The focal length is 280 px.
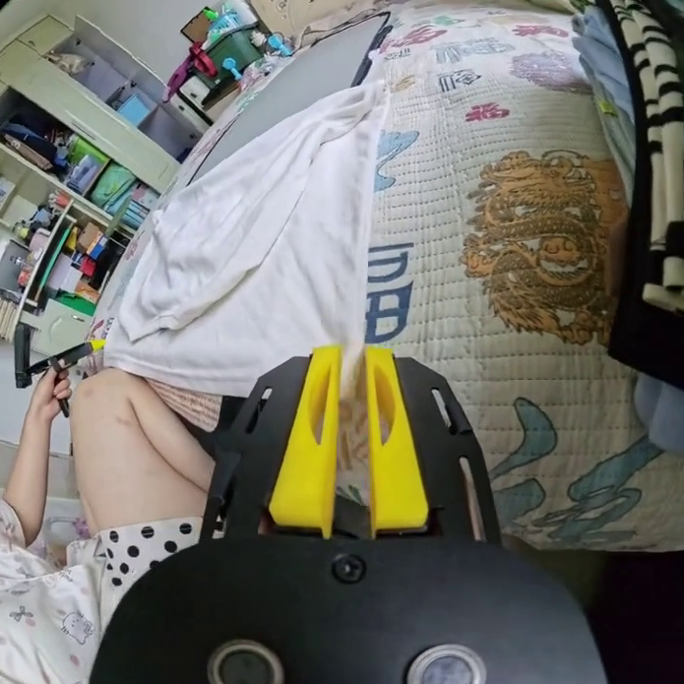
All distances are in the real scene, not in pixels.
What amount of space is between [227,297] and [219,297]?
0.061 feet

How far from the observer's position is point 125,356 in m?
0.543

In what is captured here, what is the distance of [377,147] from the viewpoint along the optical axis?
0.355 m

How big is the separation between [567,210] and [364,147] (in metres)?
0.298

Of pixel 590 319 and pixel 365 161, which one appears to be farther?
pixel 365 161

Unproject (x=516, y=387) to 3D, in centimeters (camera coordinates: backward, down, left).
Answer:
(-18.1, 3.2, -13.1)

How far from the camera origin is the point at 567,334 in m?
0.170

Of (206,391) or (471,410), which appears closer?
(471,410)

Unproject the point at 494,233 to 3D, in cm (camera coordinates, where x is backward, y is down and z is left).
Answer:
(-22.8, -10.4, -14.3)

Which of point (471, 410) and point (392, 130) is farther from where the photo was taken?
point (392, 130)

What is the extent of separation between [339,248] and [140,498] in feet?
1.672

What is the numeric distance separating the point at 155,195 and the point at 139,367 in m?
3.662

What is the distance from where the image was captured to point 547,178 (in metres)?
0.209

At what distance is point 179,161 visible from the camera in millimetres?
3083

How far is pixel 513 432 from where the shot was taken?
17.6cm

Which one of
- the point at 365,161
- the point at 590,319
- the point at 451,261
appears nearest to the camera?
the point at 590,319

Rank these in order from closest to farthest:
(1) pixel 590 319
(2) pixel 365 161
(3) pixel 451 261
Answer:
(1) pixel 590 319
(3) pixel 451 261
(2) pixel 365 161

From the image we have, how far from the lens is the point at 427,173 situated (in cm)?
29.9

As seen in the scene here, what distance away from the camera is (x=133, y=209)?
2.689 m

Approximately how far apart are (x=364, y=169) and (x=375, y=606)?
16.38 inches

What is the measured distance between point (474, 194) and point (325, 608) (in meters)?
0.333

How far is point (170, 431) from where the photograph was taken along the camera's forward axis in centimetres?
46.6

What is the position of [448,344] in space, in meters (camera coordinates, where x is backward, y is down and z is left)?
(-0.223, 0.002, -0.089)
